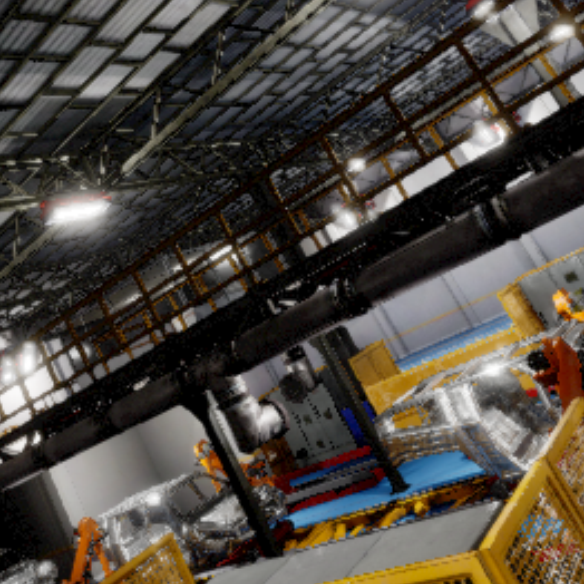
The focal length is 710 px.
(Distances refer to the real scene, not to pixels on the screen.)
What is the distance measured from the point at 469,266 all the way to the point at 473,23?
2811 centimetres

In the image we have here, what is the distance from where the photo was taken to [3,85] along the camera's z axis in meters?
10.9

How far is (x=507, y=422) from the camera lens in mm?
11875

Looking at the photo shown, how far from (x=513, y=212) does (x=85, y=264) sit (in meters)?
21.0

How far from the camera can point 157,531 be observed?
16035 millimetres

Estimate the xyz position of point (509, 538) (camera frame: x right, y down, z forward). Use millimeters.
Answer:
(887, 1028, 3505)

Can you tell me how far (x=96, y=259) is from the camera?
82.0 ft

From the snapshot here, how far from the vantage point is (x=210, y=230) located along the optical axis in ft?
106

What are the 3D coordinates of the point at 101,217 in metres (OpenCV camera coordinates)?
(-5.95, -2.35, 21.26)

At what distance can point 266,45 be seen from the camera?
41.3ft

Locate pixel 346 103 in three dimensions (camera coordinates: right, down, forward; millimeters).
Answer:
(1632, -6224, 23281)

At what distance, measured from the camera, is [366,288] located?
348 inches

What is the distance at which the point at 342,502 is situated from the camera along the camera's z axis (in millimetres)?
15702

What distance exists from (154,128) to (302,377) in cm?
591

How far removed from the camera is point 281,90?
1882 centimetres

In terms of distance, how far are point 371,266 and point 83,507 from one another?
14.5 m
